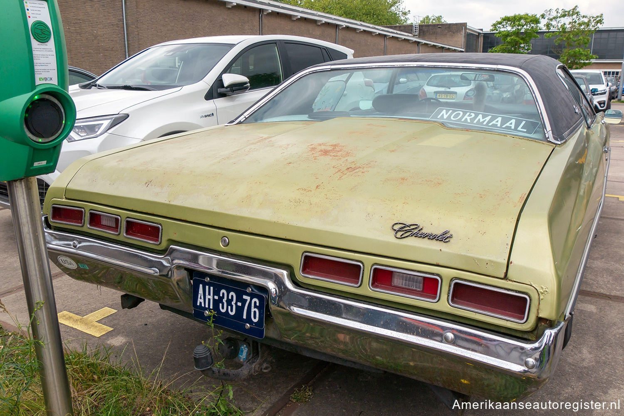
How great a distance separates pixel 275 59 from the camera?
554 cm

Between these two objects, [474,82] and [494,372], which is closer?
[494,372]

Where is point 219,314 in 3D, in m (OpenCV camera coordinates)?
(-0.36, 0.41, 1.87)

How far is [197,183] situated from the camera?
6.27 ft

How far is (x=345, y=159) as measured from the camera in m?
2.00

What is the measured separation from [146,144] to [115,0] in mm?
16962

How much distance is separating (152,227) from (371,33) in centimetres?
3154

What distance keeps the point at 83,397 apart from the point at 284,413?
84 cm

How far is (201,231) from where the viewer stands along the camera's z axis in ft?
5.95

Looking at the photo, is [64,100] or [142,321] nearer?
[64,100]

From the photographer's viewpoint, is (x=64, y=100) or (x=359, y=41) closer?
(x=64, y=100)

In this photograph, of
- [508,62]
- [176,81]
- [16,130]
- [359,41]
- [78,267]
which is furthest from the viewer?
[359,41]

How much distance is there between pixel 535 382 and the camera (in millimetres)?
1380

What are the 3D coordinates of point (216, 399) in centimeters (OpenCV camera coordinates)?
(-42, 85, 213)

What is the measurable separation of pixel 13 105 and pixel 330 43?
214 inches

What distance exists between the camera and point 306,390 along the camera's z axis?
7.29 ft

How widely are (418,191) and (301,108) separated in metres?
1.62

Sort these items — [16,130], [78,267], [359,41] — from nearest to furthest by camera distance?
1. [16,130]
2. [78,267]
3. [359,41]

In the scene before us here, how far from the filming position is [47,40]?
1.46 metres

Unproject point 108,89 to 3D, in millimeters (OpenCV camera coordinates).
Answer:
(-1945, -1128, 4605)

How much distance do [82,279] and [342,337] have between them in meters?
1.37

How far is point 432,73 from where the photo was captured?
2.86 meters

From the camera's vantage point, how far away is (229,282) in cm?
181
